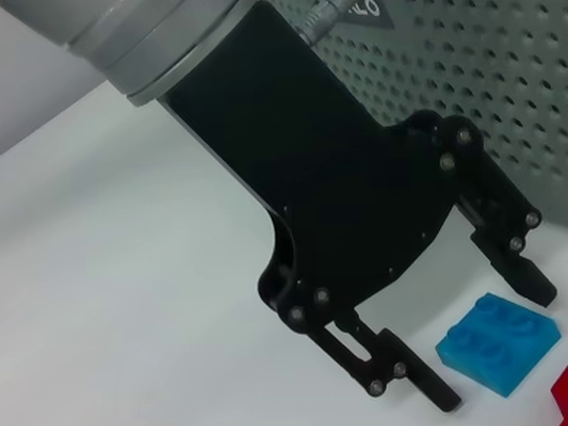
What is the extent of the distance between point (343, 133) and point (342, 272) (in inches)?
1.64

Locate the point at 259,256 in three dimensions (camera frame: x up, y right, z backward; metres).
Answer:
(-0.022, -0.012, -0.435)

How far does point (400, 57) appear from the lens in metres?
0.345

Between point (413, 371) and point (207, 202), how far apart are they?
22.9 centimetres

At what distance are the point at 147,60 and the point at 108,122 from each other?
17.61 inches

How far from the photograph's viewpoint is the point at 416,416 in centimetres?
31.7

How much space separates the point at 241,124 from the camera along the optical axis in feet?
0.775

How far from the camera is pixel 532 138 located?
0.314 m

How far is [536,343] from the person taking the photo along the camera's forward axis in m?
0.306

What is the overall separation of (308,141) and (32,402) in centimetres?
25.8

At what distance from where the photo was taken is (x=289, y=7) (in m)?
0.409

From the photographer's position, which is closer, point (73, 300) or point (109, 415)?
point (109, 415)

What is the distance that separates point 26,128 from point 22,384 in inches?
13.58

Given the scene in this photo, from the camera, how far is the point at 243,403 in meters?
0.364

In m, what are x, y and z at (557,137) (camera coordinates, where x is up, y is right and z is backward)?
(0.026, 0.093, -0.302)

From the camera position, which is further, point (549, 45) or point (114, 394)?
point (114, 394)

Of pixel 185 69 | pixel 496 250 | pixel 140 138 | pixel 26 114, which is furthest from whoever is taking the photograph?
pixel 26 114

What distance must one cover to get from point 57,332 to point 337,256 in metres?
0.261

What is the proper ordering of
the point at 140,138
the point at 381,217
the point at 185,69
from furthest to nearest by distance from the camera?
1. the point at 140,138
2. the point at 381,217
3. the point at 185,69

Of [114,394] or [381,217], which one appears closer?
[381,217]

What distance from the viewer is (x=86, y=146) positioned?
0.642 meters

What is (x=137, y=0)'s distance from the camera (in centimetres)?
20.4

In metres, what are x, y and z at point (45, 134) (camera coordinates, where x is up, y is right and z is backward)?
(0.062, -0.189, -0.697)
